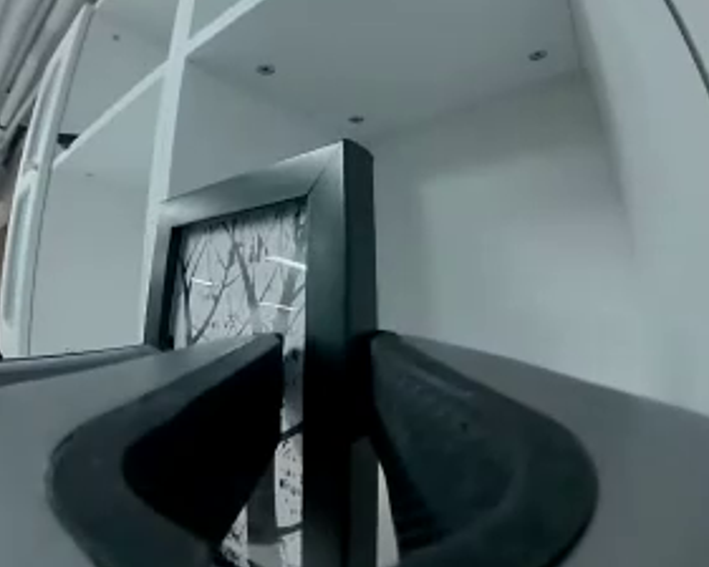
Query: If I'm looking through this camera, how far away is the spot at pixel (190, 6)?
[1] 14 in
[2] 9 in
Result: [2] 9 in
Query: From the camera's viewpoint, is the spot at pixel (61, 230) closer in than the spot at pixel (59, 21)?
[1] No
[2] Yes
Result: [2] Yes
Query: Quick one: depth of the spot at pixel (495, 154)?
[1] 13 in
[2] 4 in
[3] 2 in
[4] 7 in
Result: [1] 13 in
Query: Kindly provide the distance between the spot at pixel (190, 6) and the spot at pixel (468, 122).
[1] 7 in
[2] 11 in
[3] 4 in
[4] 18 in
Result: [2] 11 in
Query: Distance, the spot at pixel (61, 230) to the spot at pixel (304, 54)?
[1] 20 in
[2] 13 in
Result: [1] 20 in
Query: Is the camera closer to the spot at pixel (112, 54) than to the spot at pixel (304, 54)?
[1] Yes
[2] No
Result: [2] No
